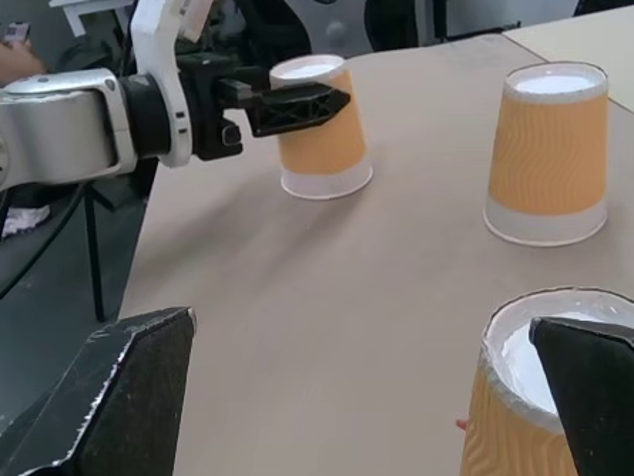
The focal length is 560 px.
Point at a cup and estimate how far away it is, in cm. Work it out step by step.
Position in the image: (549, 166)
Edge pixels: (545, 246), (547, 63)
Size in the image = √((547 - 545)² + (246 - 63)²) = 183 px
Physical size ≈ 10.3 cm
Depth = focal length × physical size / size in the image = 560 × 10.3 / 183 = 31.5 cm
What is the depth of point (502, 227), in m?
0.338
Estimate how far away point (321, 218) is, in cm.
39.8
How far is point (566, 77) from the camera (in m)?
0.302
